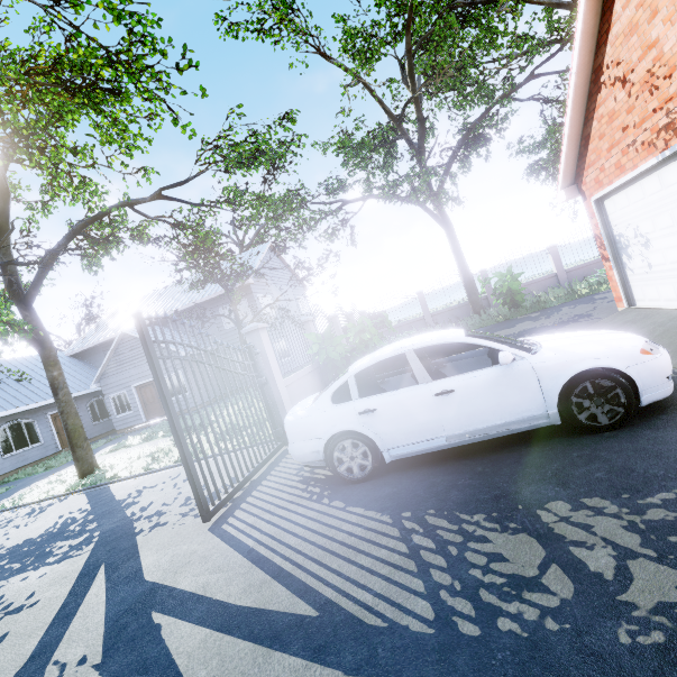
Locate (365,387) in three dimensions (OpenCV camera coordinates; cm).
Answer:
(41, 76, 551)

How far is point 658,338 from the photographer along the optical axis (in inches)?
229

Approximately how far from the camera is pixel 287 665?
88.1 inches

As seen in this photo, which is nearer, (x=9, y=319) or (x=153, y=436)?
(x=9, y=319)

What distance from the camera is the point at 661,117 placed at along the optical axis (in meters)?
5.46

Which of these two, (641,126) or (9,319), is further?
(9,319)

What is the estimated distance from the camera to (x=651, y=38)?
17.0 ft

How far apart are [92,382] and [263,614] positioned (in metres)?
22.8

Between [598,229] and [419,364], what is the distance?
6.83 metres

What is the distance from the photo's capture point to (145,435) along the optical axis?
15170mm

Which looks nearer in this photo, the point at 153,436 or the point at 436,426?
the point at 436,426

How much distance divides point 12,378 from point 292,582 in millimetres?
24781

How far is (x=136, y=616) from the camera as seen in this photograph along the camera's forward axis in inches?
127

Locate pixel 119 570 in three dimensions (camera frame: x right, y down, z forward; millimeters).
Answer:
(-2622, 2783, 4243)

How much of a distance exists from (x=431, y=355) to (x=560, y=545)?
1068 cm

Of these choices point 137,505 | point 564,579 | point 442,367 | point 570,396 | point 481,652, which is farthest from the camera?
point 137,505

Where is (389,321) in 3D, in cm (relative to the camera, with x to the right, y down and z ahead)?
(211, -70, 1507)

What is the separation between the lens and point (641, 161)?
617 centimetres

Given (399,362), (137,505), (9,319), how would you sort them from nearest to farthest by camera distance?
1. (137,505)
2. (9,319)
3. (399,362)

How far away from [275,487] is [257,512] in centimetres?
66

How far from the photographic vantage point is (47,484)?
12201 mm

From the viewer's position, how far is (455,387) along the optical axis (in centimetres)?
409

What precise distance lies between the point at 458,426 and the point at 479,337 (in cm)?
177
